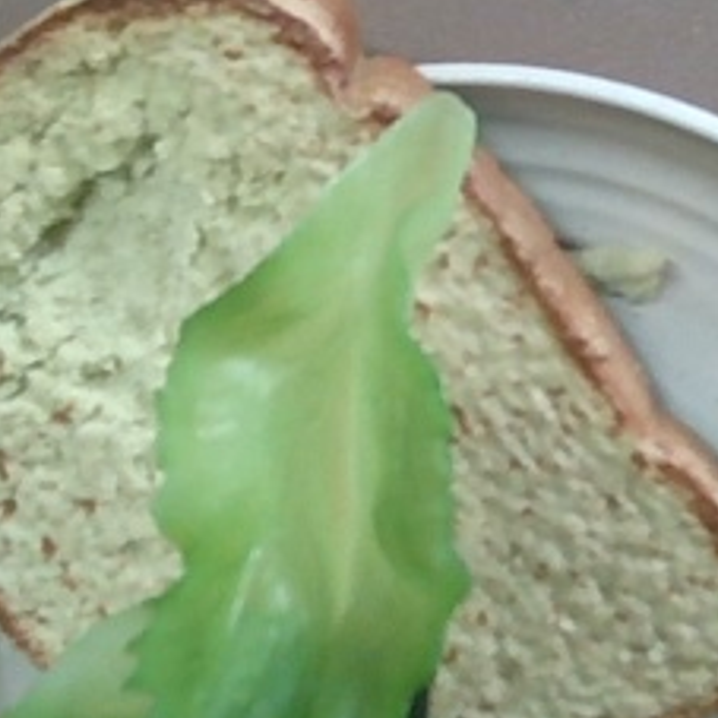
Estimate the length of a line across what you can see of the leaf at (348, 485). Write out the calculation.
True size ≈ 3.3 cm
Edge pixels: (162, 469), (449, 494)
Size in the image = √((449 − 162)² + (494 − 469)²) = 288 px
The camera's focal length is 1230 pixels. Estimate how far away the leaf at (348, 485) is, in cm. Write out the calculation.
Depth = focal length × true size ÷ size in the image = 1230 × 3.3 ÷ 288 = 14.1 cm
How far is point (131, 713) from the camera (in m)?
0.14
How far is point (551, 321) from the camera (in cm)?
17.1
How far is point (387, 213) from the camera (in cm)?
14.4
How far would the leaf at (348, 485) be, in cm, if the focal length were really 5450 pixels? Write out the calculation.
Depth = focal length × true size ÷ size in the image = 5450 × 3.3 ÷ 288 = 62.4 cm
